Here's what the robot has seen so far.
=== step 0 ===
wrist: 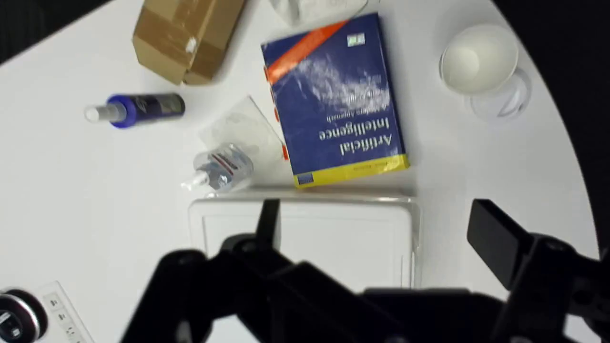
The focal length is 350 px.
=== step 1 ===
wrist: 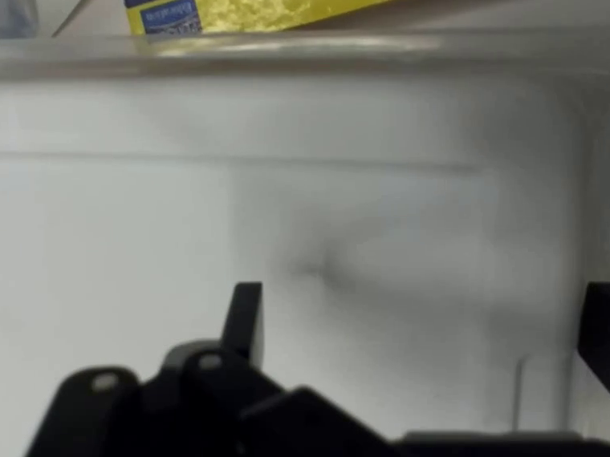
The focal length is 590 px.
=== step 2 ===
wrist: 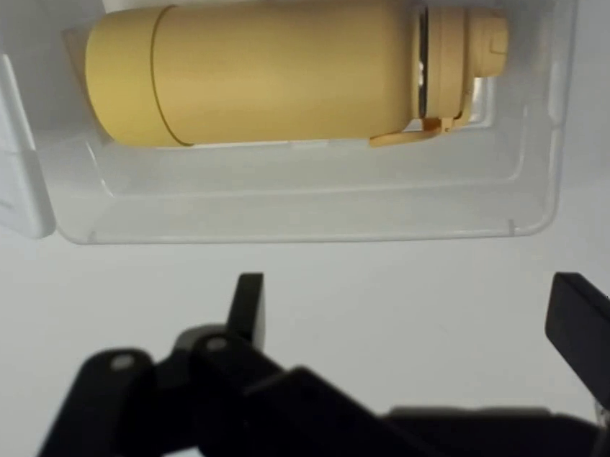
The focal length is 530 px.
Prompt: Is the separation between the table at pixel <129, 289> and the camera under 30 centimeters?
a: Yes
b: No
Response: b

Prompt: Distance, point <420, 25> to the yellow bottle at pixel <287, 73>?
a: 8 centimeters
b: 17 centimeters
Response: a

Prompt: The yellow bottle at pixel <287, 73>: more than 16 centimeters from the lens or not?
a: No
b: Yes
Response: b

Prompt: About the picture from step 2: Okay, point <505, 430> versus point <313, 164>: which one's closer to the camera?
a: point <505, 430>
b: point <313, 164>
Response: a

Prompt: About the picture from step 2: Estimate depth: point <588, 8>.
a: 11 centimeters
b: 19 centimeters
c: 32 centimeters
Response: c

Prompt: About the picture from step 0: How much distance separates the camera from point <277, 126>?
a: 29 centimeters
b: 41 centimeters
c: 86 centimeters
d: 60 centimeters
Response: d

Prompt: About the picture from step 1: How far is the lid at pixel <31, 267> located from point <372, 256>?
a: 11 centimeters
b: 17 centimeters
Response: a

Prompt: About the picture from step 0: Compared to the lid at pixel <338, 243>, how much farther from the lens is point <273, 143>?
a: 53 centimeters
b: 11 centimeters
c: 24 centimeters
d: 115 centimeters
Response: b

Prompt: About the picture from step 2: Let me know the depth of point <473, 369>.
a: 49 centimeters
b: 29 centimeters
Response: a

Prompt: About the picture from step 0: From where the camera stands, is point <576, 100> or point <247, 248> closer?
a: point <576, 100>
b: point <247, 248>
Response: b

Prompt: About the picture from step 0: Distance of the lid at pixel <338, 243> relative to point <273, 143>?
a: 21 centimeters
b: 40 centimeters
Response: a

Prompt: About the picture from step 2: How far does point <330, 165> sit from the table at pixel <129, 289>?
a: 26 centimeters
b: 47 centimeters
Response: a

